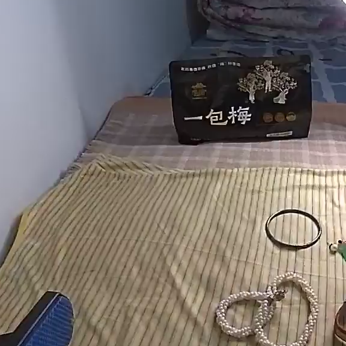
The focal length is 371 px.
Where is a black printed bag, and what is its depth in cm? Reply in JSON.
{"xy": [243, 102], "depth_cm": 60.8}
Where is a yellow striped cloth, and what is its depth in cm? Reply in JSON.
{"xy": [162, 270], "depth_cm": 40.9}
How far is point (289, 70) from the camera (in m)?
0.586
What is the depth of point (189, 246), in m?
0.438
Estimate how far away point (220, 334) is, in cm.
34.6
